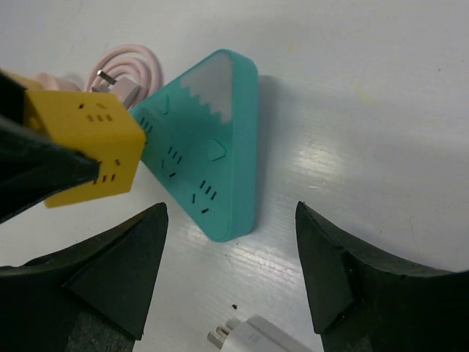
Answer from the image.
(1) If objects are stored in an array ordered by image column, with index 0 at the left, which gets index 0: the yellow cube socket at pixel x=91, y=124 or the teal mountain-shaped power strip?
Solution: the yellow cube socket
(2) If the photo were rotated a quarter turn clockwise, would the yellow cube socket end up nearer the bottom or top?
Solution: top
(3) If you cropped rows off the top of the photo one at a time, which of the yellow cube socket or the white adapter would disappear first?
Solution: the yellow cube socket
